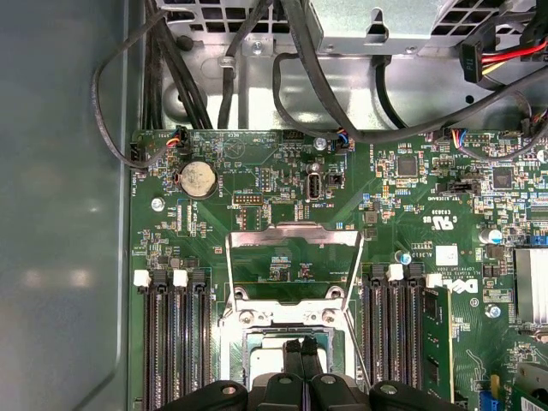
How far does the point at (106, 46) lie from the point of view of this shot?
Roughly 17.4 cm
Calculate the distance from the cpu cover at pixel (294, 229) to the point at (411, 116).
Roughly 12.8 cm
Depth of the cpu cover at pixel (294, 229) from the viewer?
Roughly 14.4 cm
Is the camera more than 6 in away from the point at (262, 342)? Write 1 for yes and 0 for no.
1
